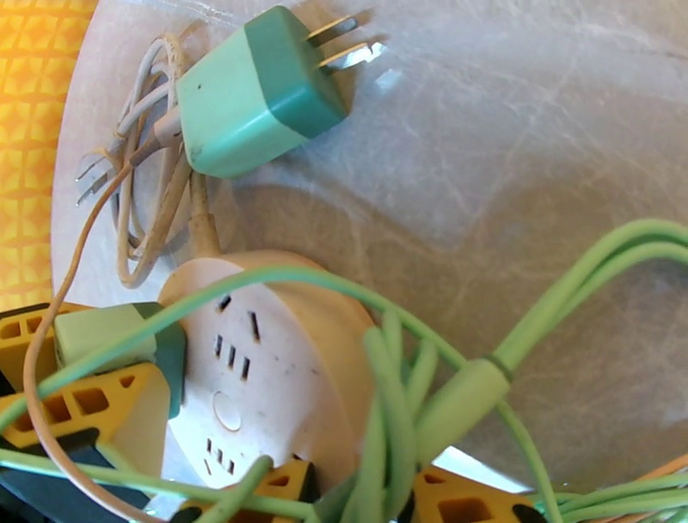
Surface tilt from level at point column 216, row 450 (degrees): 4 degrees
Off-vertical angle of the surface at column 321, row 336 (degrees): 2 degrees
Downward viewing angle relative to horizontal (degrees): 56 degrees
